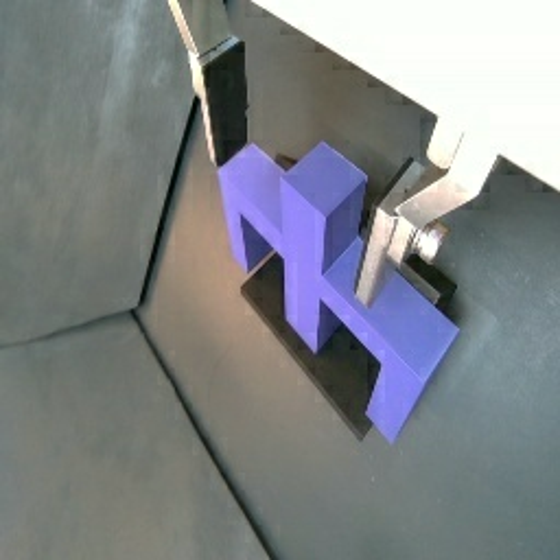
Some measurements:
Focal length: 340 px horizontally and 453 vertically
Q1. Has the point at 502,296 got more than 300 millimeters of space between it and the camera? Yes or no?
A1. No.

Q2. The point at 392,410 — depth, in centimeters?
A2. ~18.5 centimeters.

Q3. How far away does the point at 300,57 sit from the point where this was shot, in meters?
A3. ~0.267 meters.

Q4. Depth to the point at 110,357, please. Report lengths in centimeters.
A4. ~39.9 centimeters.

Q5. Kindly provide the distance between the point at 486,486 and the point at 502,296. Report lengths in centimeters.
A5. ~8.6 centimeters.

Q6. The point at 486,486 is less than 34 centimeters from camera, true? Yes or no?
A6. Yes.

